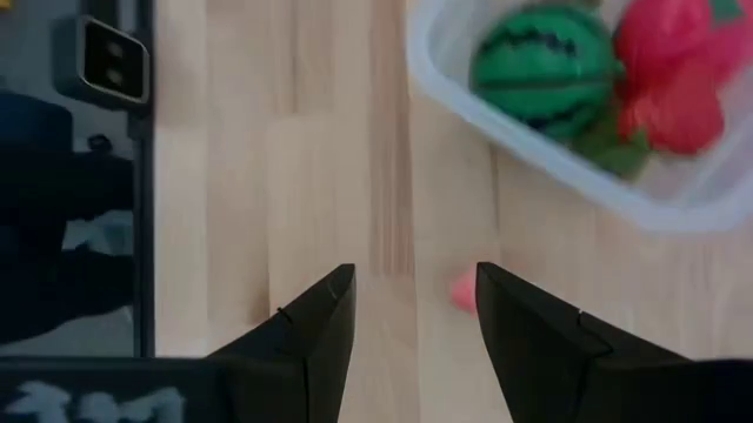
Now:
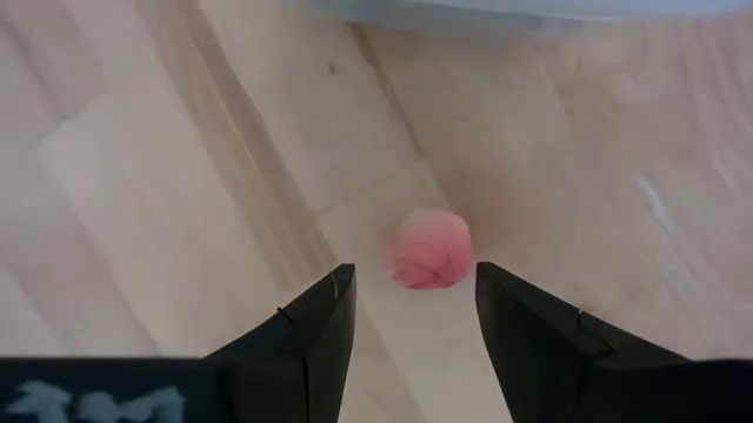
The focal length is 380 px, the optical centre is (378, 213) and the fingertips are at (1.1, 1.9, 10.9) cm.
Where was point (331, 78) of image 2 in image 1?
[464, 167]
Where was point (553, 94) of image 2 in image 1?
[592, 234]
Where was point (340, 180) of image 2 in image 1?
[441, 225]
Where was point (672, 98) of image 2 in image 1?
[663, 273]
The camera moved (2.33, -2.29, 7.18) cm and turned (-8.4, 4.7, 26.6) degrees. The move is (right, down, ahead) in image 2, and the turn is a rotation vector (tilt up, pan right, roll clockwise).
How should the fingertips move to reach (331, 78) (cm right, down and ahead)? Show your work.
Same point in image 1: (464, 167)
Lens distortion: small
Corrected for the turn = (464, 167) rotated by (8.4, -4.7, -26.6) degrees = (392, 84)
Shift in x = 392 - 331 = 61 px
Pixels from centre = 392 - 378 = 14 px
Depth = (focal length * move right - pixels from centre * move ahead) / shift = (380 * 2.33 - 14 * 7.18) / 61 = (885.4 - 100.52) / 61 = 784.88 / 61 = 12.9 cm
Right of the camera = (x - centre x) * depth / focal length = (331 - 378) * 12.9 / 380 = -1.6 cm
Down from the camera = (y - centre y) * depth / focal length = (78 - 213) * 12.9 / 380 = -4.6 cm
Offset = (right, down, depth) - fingertips = (-1.6, -4.6, 12.9) - (1.1, 1.9, 10.9) = (-2.7, -6.5, 2.0) cm
If I closed now, would that point be between the fingertips? no
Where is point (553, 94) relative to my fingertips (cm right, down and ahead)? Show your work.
Same point in image 1: (592, 234)
Lens distortion: small, but the shift is too small to rely on once the turn is undone
Estimated depth: about 11.6 cm
Right of the camera = (x - centre x) * depth / focal length = (553 - 378) * 11.6 / 380 = 5.3 cm
Down from the camera = (y - centre y) * depth / focal length = (94 - 213) * 11.6 / 380 = -3.6 cm
Offset = (right, down, depth) - fingertips = (5.3, -3.6, 11.6) - (1.1, 1.9, 10.9) = (4.2, -5.5, 0.7) cm
If I closed now, would that point be between the fingertips? no
